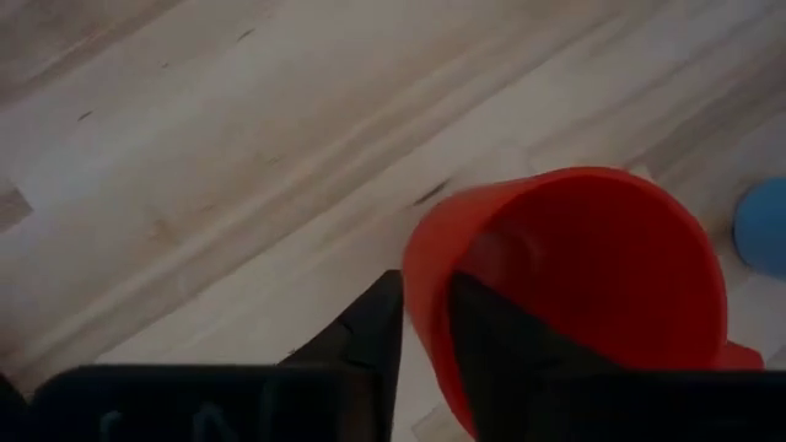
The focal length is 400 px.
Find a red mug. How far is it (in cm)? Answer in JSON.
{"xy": [577, 238], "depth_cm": 16.2}
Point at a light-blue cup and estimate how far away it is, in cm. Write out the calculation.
Location: (759, 216)
Edges: (759, 184), (759, 271)
Size in pixels = 271 - 184 = 87 px
True size ≈ 4.5 cm
Depth = focal length · true size / size in pixels = 400 · 4.5 / 87 = 20.7 cm
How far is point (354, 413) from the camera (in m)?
0.040
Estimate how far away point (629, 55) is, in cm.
19.9
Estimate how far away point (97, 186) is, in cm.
17.5
